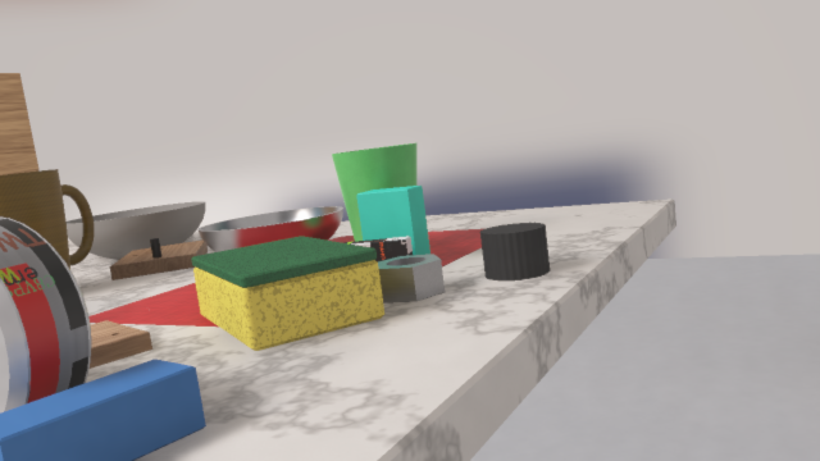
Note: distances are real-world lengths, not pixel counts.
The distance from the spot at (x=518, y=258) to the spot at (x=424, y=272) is 2.4 inches.
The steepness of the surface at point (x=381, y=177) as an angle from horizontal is 83°.
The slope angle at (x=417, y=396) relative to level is 0°.
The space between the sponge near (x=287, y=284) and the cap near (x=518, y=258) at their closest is 3.4 inches.
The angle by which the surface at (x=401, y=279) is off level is 90°.
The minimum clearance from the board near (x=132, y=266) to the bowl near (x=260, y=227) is 0.8 inches.
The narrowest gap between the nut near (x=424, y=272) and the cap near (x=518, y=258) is 1.2 inches.
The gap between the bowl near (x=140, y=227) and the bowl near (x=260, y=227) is 4.8 inches.
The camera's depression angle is 7°.
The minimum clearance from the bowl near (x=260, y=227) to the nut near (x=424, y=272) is 6.8 inches.
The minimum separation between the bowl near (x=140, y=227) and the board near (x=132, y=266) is 0.7 inches.
